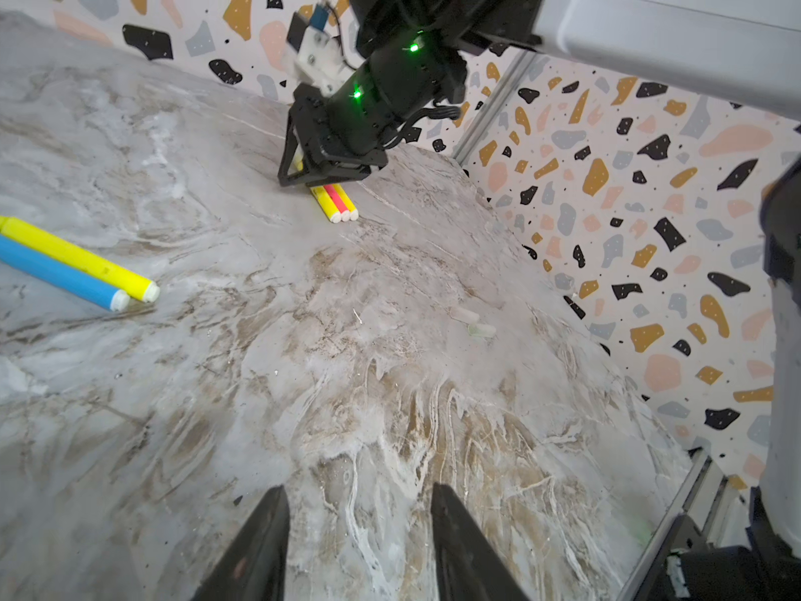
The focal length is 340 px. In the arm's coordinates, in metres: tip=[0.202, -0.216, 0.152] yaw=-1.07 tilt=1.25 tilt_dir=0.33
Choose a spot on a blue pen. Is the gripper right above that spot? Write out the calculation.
Blue pen: at (29, 261)
Spot straight below the gripper: (237, 581)
Offset right in the image ≈ -0.173 m
Offset up in the image ≈ 0.150 m
Image right, in the arm's axes = (cos(yaw), sin(yaw)) = (cos(-1.07), sin(-1.07)) = (0.480, -0.877)
Image up, in the arm's axes = (-sin(yaw), cos(yaw)) = (0.877, 0.480)
Move = offset right * image right + offset up * image up = -0.173 * (0.480, -0.877) + 0.150 * (0.877, 0.480) = (0.049, 0.224) m
Target = tip + move = (0.202, -0.216) + (0.049, 0.224) = (0.251, 0.008) m
Length of the move = sqrt(0.049^2 + 0.224^2) = 0.229 m
Lined up (within 0.02 m)? 0.229 >= 0.02, so no
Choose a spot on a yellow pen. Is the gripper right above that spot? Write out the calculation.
Yellow pen: at (65, 254)
Spot straight below the gripper: (237, 581)
Offset right in the image ≈ -0.160 m
Offset up in the image ≈ 0.163 m
Image right, in the arm's axes = (cos(yaw), sin(yaw)) = (cos(-1.07), sin(-1.07)) = (0.480, -0.877)
Image up, in the arm's axes = (-sin(yaw), cos(yaw)) = (0.877, 0.480)
Move = offset right * image right + offset up * image up = -0.160 * (0.480, -0.877) + 0.163 * (0.877, 0.480) = (0.066, 0.219) m
Target = tip + move = (0.202, -0.216) + (0.066, 0.219) = (0.268, 0.003) m
Length of the move = sqrt(0.066^2 + 0.219^2) = 0.229 m
Lined up (within 0.02 m)? 0.229 >= 0.02, so no
